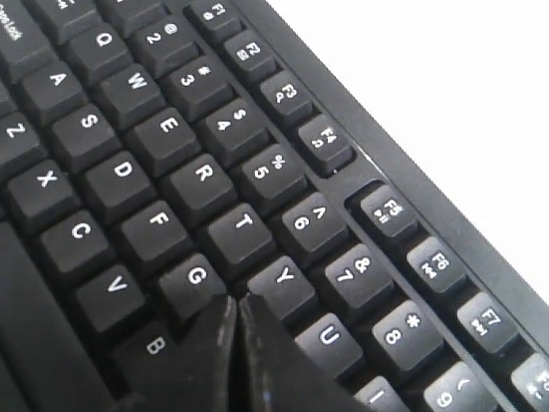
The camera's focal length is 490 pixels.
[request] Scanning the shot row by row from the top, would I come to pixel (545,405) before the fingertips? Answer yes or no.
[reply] No.
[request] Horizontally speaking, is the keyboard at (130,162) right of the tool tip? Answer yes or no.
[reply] no
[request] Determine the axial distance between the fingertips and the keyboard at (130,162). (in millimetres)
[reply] It's 38 mm.
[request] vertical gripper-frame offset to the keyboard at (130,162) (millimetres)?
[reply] It's 40 mm up.
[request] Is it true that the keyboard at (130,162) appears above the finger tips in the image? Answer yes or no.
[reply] Yes.
